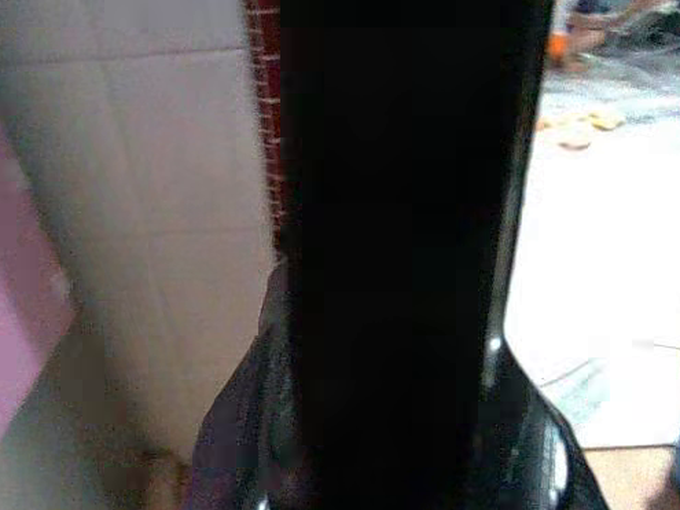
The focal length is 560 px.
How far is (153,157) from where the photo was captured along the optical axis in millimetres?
731

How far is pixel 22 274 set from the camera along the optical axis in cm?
59.1

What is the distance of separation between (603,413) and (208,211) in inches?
33.32

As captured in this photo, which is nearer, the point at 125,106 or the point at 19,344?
the point at 19,344

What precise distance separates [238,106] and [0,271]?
324mm

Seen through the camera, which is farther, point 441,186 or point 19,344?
point 19,344

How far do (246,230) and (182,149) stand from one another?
0.139 meters

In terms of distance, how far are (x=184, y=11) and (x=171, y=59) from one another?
0.058m

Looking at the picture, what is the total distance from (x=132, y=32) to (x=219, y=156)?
0.567 feet

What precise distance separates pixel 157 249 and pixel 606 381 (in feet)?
3.044

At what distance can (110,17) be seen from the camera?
2.119 feet

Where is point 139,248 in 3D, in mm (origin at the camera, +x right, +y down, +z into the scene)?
(-290, -10, 803)

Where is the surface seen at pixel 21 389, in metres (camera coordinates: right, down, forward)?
(-0.324, 0.137, 0.557)

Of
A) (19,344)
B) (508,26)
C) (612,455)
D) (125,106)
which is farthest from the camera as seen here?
(612,455)

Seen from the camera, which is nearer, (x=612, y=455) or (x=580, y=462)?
(x=580, y=462)

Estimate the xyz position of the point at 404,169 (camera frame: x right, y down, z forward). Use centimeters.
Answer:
(0.6, -0.8, 5.0)

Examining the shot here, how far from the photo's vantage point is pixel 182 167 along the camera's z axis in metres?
0.737

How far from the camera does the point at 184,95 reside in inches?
27.08

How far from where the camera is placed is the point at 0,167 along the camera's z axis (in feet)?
1.895

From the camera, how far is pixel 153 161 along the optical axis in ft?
2.411

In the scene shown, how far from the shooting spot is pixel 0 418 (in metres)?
0.517

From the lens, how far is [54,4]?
0.641 meters

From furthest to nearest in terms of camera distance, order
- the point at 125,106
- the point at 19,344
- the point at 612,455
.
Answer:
the point at 612,455, the point at 125,106, the point at 19,344
